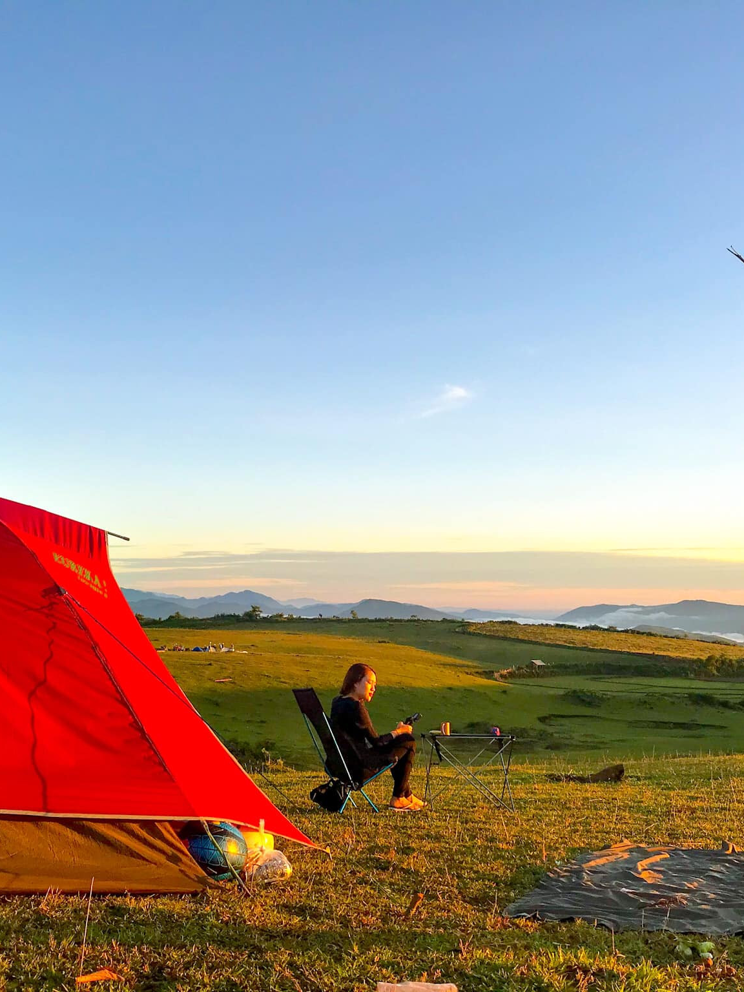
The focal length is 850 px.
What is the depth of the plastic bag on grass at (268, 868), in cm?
653.5
